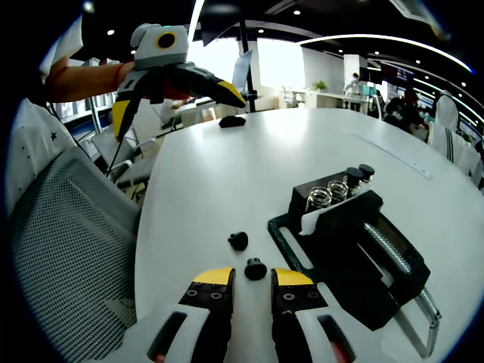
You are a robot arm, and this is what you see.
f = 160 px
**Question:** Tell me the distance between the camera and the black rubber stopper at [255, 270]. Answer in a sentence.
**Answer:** In this image, the depth of the black rubber stopper at [255, 270] is roughly 12.2cm.

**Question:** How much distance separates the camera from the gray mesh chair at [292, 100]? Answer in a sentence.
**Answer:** From where the picture was taken, the gray mesh chair at [292, 100] is about 378.5cm away.

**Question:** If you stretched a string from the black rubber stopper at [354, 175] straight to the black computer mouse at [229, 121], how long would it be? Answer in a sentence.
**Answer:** In the real scene, the black rubber stopper at [354, 175] and the black computer mouse at [229, 121] are separated by 49.6cm, point to point.

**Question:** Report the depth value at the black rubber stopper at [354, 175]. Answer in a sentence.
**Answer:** Relative to the camera, the black rubber stopper at [354, 175] sits at a depth of 12.3cm.

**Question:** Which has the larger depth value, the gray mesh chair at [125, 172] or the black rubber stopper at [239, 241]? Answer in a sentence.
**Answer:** Of the gray mesh chair at [125, 172] and the black rubber stopper at [239, 241], the one with the larger depth is the gray mesh chair.

